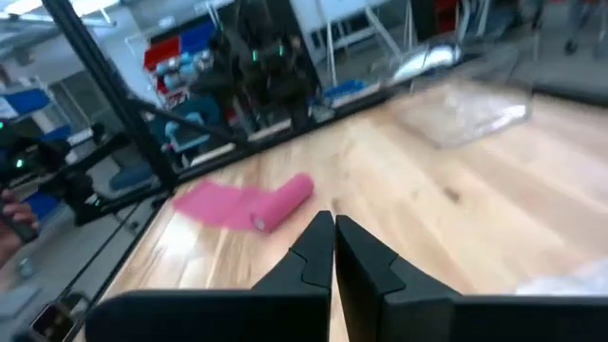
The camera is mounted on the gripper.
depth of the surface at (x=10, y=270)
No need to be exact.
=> 274 cm.
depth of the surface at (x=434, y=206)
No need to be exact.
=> 34 cm.
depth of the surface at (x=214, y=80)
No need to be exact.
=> 57 cm.
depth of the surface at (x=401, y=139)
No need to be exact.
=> 52 cm.
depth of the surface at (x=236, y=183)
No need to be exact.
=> 63 cm.
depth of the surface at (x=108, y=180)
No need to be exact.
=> 277 cm.
